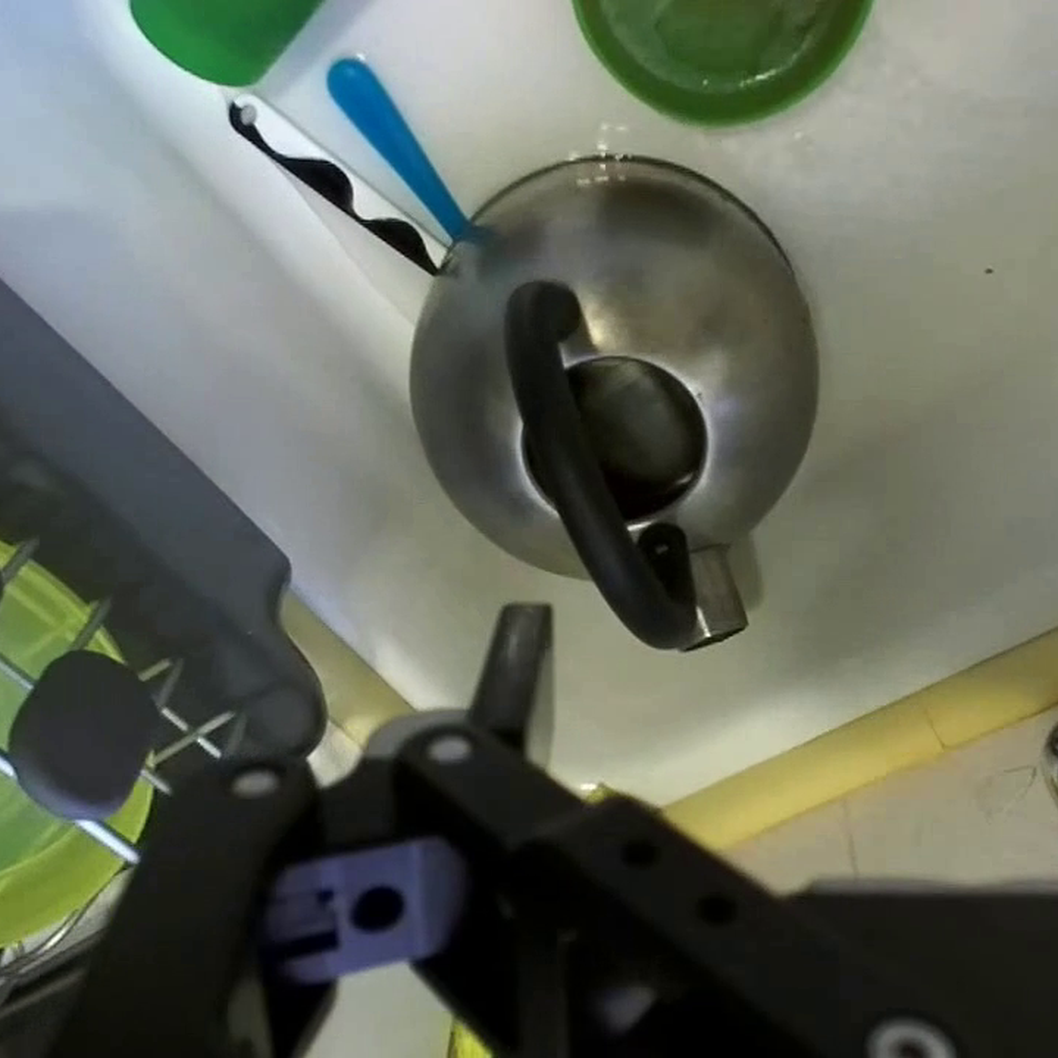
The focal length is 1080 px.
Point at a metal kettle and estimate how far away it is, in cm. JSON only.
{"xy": [617, 340], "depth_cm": 43.3}
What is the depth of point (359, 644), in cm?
47.9
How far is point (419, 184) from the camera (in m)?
0.515
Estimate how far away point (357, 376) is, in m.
0.533
